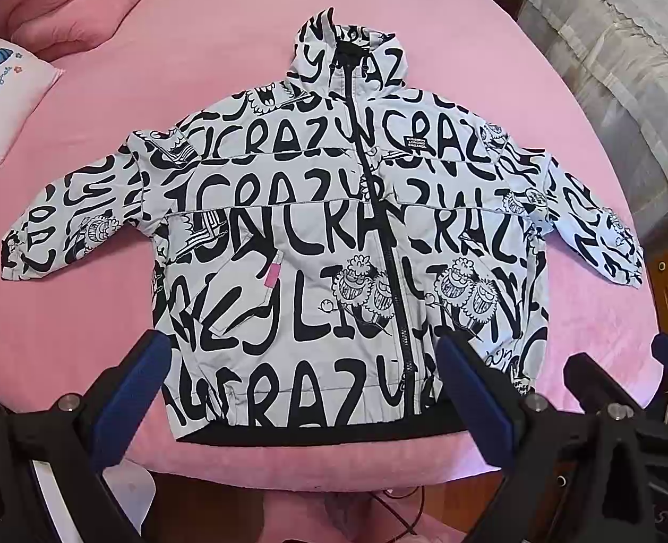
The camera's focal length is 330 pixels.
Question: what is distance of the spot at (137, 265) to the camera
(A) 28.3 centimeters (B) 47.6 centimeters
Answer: B

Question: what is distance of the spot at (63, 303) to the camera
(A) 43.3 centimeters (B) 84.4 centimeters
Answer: A

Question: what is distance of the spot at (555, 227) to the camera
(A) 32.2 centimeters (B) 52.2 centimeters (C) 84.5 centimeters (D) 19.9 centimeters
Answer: B

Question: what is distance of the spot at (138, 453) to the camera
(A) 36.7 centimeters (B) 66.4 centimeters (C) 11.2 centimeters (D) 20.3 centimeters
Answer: A

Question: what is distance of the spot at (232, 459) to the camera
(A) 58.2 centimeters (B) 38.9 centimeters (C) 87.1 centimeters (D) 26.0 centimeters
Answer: B

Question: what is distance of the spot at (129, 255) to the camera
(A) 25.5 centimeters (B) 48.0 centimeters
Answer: B

